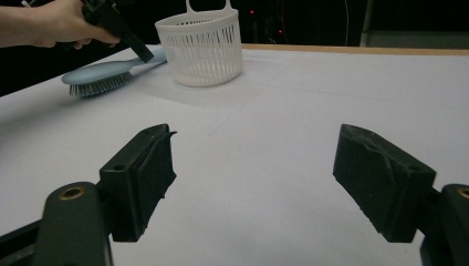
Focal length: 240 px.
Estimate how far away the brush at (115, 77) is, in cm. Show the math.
Actual size ≈ 4.5 cm
Edges: (112, 61), (118, 87)
Apparent size = √((118 − 112)² + (87 − 61)²) = 27 px
Distance = focal length × actual size / apparent size = 240 × 4.5 / 27 = 40.0 cm
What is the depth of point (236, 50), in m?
0.362
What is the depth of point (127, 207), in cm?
7.0
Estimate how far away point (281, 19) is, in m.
1.826
